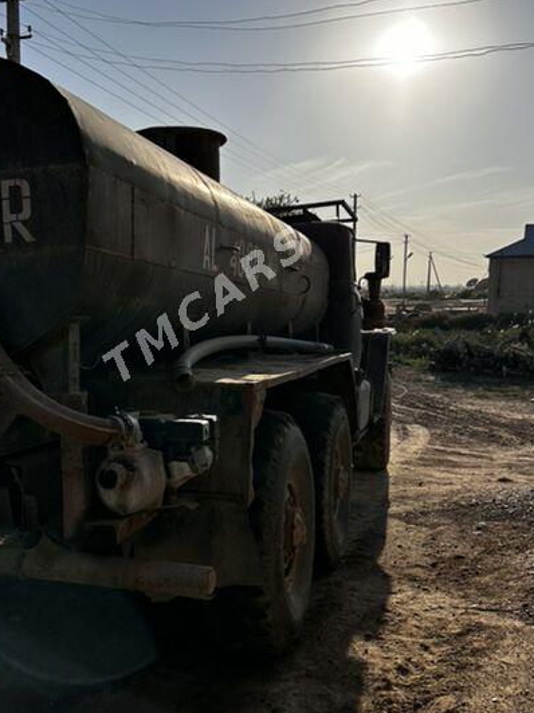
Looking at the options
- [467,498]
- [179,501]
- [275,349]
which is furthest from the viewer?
[467,498]

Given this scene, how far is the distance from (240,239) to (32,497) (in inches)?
87.6

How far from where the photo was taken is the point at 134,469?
8.94ft

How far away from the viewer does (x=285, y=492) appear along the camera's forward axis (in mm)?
3772

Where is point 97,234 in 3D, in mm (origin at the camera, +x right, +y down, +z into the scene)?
(-686, -493, 2883)

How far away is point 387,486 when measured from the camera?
26.2 ft

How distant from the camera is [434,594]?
4.86 m

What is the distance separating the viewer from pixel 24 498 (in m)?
3.03

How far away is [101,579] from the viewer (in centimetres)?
292

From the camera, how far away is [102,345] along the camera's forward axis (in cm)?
334

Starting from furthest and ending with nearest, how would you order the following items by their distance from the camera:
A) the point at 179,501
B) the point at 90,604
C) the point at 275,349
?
the point at 275,349, the point at 90,604, the point at 179,501

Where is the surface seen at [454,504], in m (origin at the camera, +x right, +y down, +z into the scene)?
(1.79, 1.42, 7.11)

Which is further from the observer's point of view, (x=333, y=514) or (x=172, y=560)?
(x=333, y=514)

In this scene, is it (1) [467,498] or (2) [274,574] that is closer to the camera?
(2) [274,574]

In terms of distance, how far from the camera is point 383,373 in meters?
8.40

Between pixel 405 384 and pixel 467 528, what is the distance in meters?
11.9

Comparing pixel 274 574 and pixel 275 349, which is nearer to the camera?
pixel 274 574

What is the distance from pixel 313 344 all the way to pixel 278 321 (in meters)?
0.39

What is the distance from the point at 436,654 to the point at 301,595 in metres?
0.79

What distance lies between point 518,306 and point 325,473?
34819 millimetres

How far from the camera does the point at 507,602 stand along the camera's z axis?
4707mm

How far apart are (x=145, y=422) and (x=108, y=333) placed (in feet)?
1.84

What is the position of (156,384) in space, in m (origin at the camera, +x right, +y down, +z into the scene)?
(-0.52, 0.13, 3.36)
